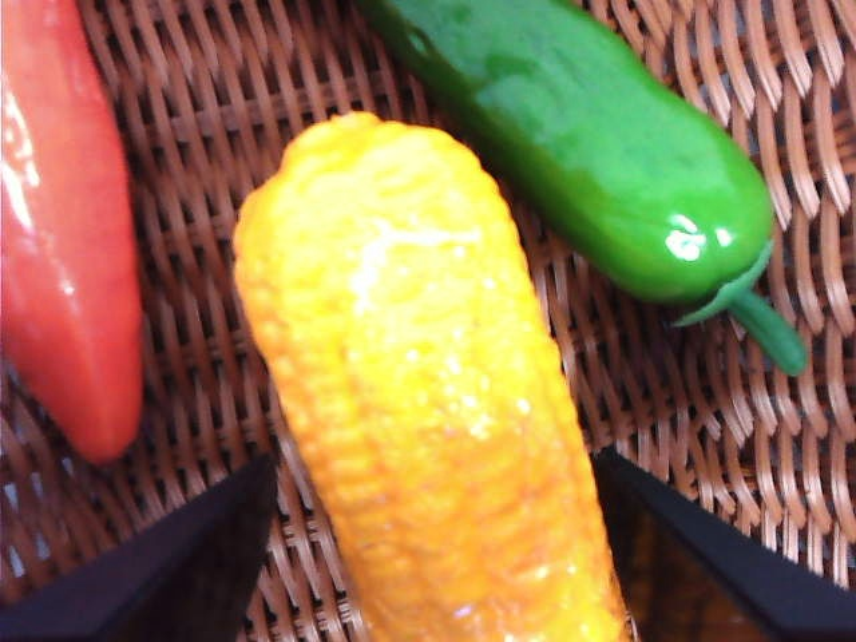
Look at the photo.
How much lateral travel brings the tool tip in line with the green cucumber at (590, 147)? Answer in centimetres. Right 2.6cm.
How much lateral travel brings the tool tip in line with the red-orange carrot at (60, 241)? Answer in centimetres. Left 6.6cm.
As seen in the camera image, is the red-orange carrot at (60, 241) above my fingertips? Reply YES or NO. YES.
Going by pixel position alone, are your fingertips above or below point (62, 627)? Above.
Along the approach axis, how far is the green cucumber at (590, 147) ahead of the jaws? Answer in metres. 0.006m.
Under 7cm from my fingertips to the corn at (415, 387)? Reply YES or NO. YES.
